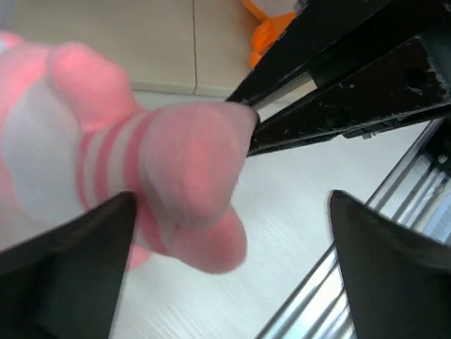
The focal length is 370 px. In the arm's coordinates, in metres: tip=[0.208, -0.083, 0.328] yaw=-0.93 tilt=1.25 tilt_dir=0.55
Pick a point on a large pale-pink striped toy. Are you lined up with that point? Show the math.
Large pale-pink striped toy: at (59, 138)
Spot straight below the gripper: (225, 206)
Offset right in the picture ~ -0.073 m
Offset up in the picture ~ 0.029 m
Picture right, in the arm's axes = (cos(yaw), sin(yaw)) = (cos(-0.93), sin(-0.93)) = (0.598, -0.802)
Picture up, in the arm's axes = (-sin(yaw), cos(yaw)) = (0.802, 0.598)
Move = offset right * picture right + offset up * picture up = -0.073 * (0.598, -0.802) + 0.029 * (0.802, 0.598) = (-0.020, 0.076) m
Goal = tip + move = (0.208, -0.083) + (-0.020, 0.076) = (0.188, -0.007) m
Length of the move = sqrt((-0.020)**2 + 0.076**2) = 0.079 m
Lined up (within 0.02 m)? 0.079 >= 0.02, so no
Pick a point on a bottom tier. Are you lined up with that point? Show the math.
Bottom tier: at (178, 31)
Spot straight below the gripper: (225, 206)
Offset right in the picture ~ -0.002 m
Offset up in the picture ~ 0.310 m
Picture right, in the arm's axes = (cos(yaw), sin(yaw)) = (cos(-0.93), sin(-0.93)) = (0.598, -0.802)
Picture up, in the arm's axes = (-sin(yaw), cos(yaw)) = (0.802, 0.598)
Move = offset right * picture right + offset up * picture up = -0.002 * (0.598, -0.802) + 0.310 * (0.802, 0.598) = (0.247, 0.187) m
Goal = tip + move = (0.208, -0.083) + (0.247, 0.187) = (0.455, 0.104) m
Length of the move = sqrt(0.247**2 + 0.187**2) = 0.310 m
Lined up (within 0.02 m)? 0.310 >= 0.02, so no
